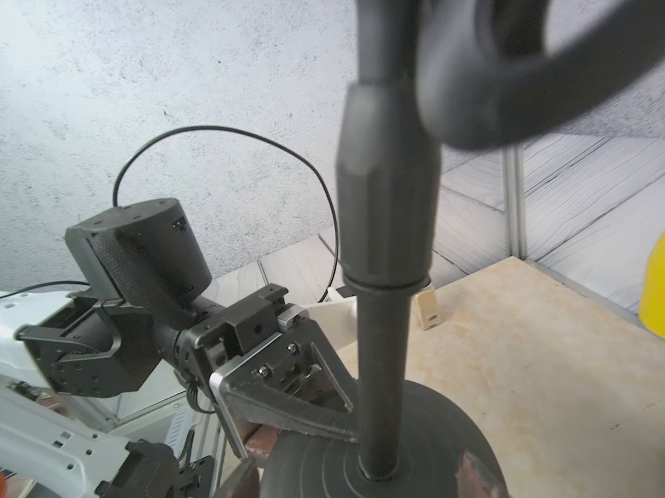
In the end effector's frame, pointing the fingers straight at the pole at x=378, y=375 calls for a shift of 0.5 cm to the right and 2.4 cm up.
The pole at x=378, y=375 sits 2.6 cm from the gripper's fingertips.
